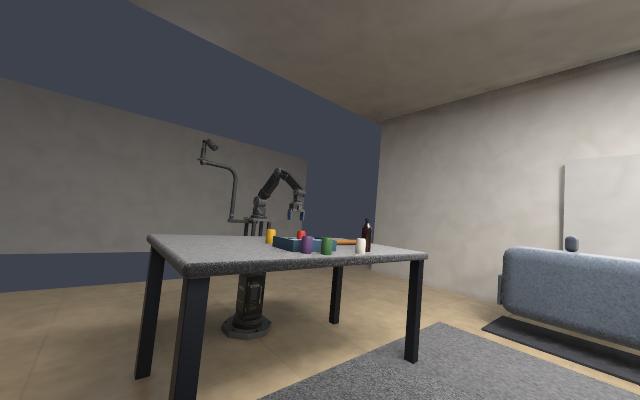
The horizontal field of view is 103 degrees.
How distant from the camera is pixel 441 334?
2.264 m

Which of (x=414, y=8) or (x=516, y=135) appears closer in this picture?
(x=414, y=8)

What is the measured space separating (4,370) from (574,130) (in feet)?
17.614

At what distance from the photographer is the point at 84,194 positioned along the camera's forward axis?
4.367m

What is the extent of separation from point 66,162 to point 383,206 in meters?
5.565

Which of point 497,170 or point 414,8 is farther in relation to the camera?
point 497,170

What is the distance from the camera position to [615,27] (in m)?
2.518

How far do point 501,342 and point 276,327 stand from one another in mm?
1996

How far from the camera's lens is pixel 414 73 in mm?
3576

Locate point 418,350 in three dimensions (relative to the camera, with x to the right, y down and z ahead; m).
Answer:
(0.688, 1.051, 1.785)

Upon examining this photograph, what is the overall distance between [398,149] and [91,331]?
15.891ft

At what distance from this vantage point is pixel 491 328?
8.309 ft

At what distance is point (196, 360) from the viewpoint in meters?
0.848

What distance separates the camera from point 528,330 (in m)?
2.568

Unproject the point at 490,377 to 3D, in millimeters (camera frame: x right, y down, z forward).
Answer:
(1108, 1153, 1661)

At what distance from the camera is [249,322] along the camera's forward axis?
6.551ft

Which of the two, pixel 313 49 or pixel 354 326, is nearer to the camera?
pixel 354 326

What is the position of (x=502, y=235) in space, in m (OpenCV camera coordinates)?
(2.520, 0.490, 3.530)

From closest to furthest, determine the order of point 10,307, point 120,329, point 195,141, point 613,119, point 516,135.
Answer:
1. point 120,329
2. point 10,307
3. point 613,119
4. point 516,135
5. point 195,141

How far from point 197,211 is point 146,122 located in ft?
6.468

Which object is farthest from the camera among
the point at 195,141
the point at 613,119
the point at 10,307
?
the point at 195,141

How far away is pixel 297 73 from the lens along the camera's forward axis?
12.598 feet

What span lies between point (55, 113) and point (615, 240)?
7.738 m
